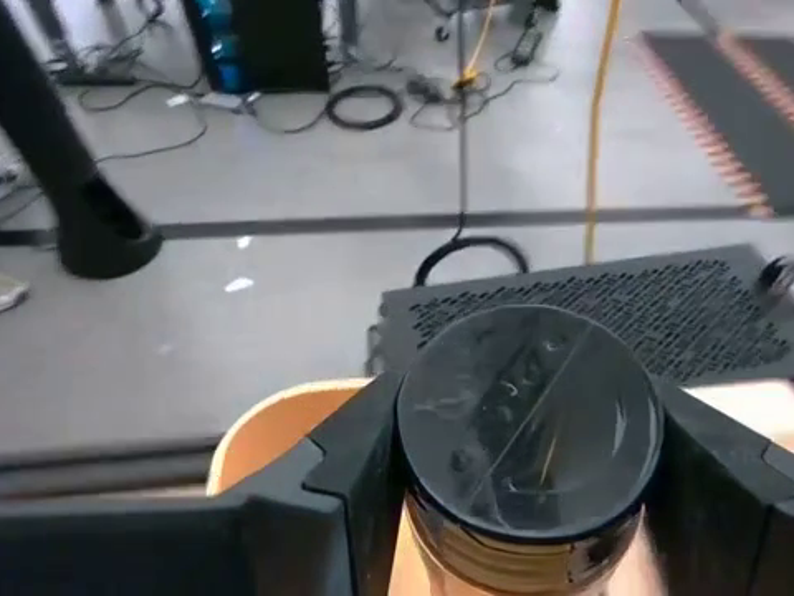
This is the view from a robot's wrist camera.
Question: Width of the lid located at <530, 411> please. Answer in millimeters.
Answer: 41 millimeters.

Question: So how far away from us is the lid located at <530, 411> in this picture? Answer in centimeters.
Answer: 8.5 centimeters.

